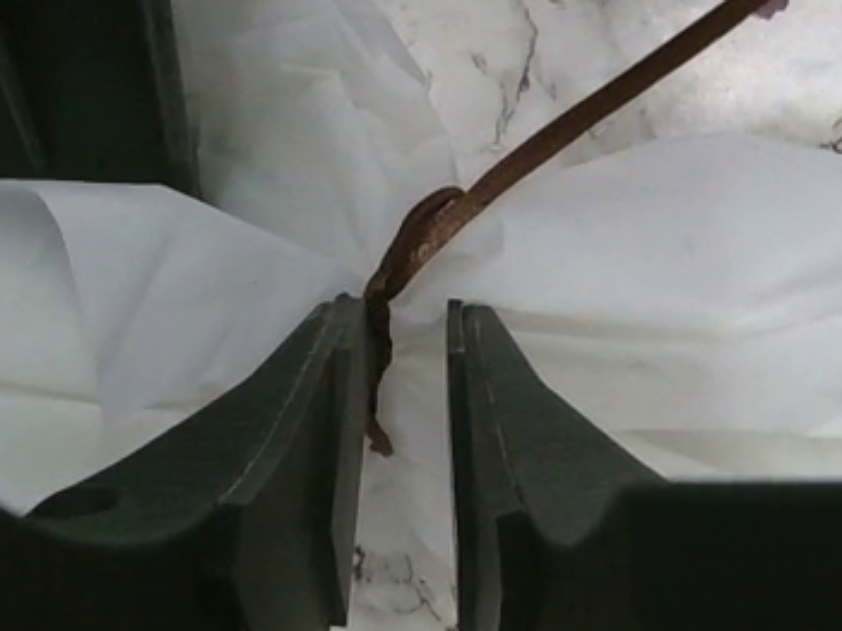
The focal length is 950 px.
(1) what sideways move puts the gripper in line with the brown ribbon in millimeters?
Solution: right by 7
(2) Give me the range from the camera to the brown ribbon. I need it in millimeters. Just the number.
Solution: 184
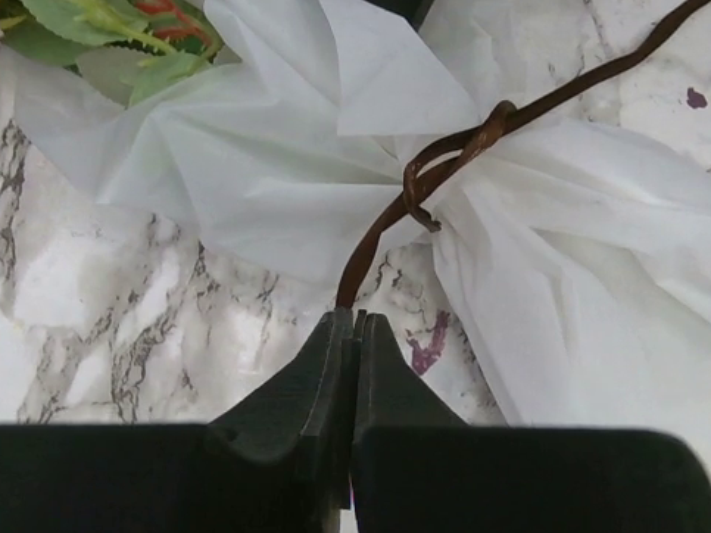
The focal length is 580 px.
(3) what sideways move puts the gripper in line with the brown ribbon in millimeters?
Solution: right by 43
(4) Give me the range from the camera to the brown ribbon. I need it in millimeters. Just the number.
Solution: 174
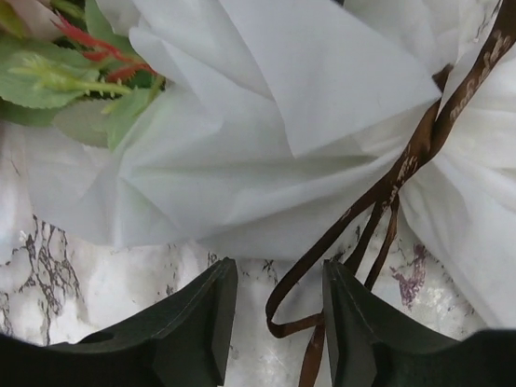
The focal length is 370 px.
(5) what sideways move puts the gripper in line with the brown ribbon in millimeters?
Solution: right by 50
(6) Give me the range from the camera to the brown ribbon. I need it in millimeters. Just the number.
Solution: 112
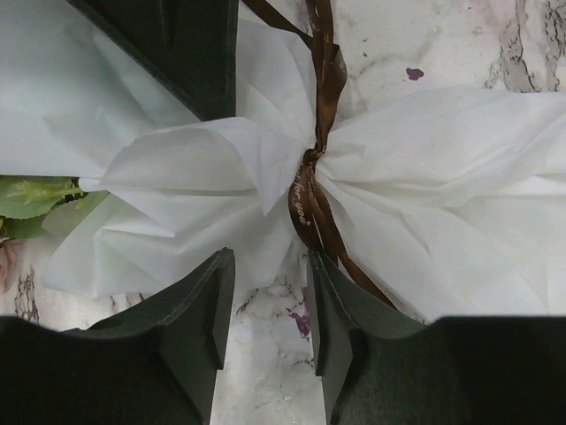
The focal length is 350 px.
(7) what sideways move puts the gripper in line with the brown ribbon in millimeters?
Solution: right by 17
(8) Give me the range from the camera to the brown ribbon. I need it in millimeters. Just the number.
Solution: 148
